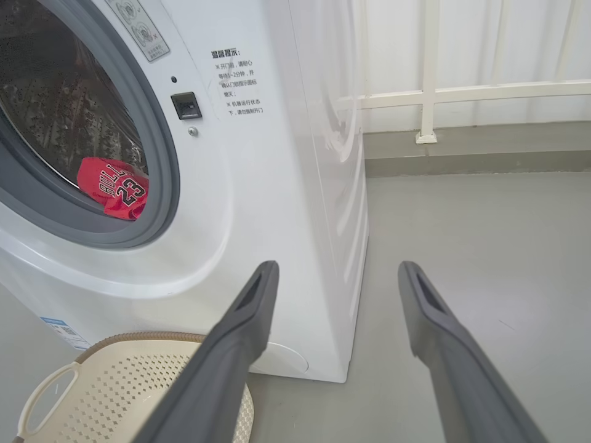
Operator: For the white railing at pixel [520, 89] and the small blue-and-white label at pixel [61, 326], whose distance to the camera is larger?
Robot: white railing
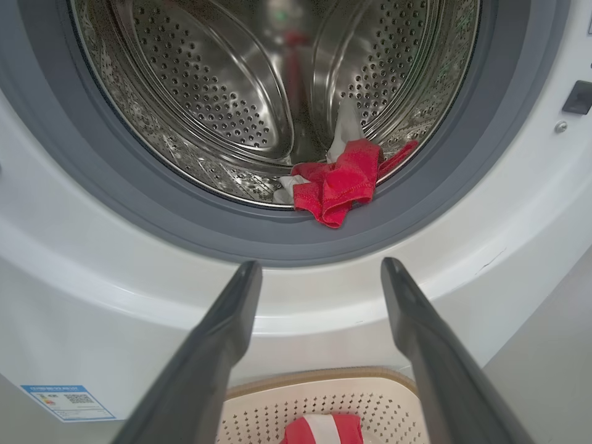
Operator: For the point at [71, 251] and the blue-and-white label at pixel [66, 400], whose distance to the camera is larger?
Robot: blue-and-white label at pixel [66, 400]
